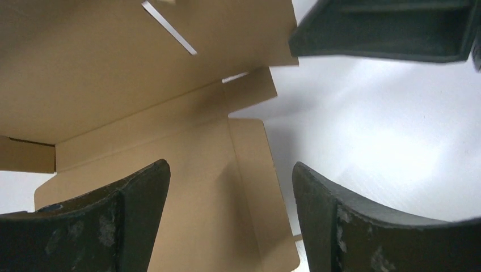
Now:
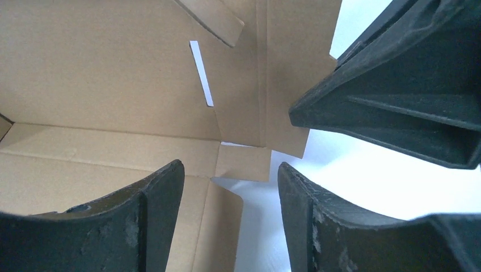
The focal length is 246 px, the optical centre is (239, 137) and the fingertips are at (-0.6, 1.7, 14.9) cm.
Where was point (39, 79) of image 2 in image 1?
[47, 101]
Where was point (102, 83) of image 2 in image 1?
[96, 81]
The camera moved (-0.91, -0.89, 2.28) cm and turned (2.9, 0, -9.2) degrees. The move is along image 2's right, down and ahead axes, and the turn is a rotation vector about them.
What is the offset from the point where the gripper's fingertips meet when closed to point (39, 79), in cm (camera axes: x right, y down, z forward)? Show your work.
Same point in image 1: (47, 101)
Lens distortion: too large to triangulate
Estimated depth ≈ 18.0 cm
Right of the camera ≈ -14.9 cm
Down from the camera ≈ -4.4 cm
Offset = (right, down, depth) - fingertips = (-14.9, -4.4, 18.0) - (-0.6, 1.7, 14.9) = (-14.3, -6.1, 3.1) cm
Between the fingers? no
